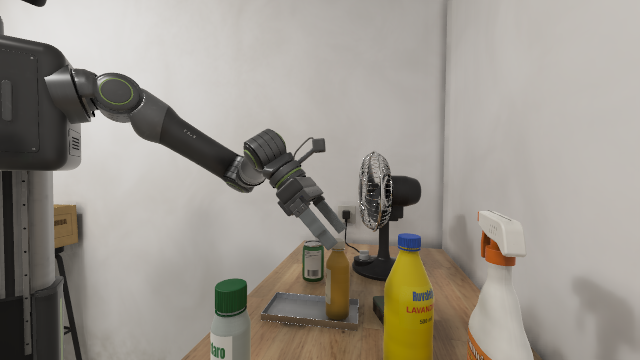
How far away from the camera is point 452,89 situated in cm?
101.2

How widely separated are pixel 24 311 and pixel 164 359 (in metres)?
1.041

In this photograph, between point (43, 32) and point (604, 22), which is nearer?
point (604, 22)

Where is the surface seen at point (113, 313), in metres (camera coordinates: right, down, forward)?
(-1.210, 0.782, 1.510)

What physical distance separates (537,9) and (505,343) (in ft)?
1.897

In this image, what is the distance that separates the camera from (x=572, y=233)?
393 millimetres

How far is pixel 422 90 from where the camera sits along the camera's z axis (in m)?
1.131

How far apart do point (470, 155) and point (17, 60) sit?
44.22 inches

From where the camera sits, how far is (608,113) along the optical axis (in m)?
0.336

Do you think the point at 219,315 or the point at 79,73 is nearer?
the point at 219,315

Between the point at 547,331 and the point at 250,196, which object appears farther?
the point at 250,196

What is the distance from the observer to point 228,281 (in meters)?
0.348

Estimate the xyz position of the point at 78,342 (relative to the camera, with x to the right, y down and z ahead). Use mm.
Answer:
(-1402, 944, 1497)

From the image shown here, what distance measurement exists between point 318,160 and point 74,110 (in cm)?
85.7

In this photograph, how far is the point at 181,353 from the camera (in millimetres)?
1422

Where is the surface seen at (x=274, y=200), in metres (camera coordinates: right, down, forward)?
(-0.227, 0.102, 1.286)

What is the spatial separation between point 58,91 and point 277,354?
27.05 inches

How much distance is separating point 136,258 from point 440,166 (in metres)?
1.684

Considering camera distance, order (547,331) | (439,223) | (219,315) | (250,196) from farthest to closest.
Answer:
(250,196), (439,223), (547,331), (219,315)

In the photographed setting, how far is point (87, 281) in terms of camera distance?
1.544 m

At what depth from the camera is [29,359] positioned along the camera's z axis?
2.195 ft

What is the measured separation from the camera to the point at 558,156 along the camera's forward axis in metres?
0.426

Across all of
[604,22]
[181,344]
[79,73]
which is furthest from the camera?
[181,344]
